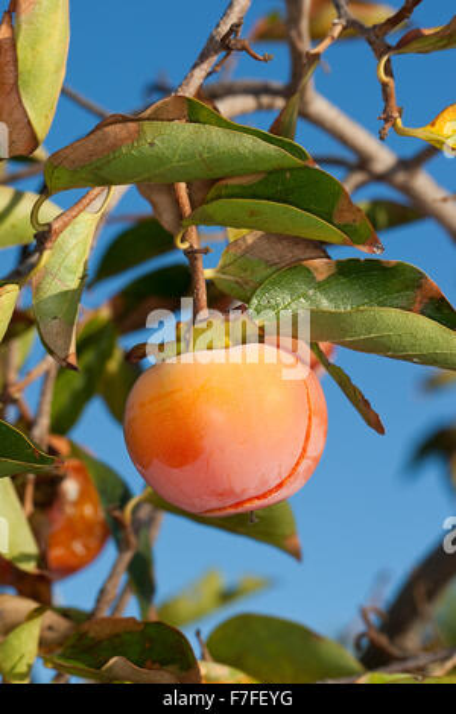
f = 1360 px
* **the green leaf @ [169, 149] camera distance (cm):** 45
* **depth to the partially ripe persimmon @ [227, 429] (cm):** 48
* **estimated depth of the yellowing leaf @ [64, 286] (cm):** 50
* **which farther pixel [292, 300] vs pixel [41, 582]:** pixel [41, 582]
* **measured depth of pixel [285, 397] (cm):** 49
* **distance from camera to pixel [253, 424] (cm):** 48
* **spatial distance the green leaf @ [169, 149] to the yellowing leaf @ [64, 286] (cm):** 7
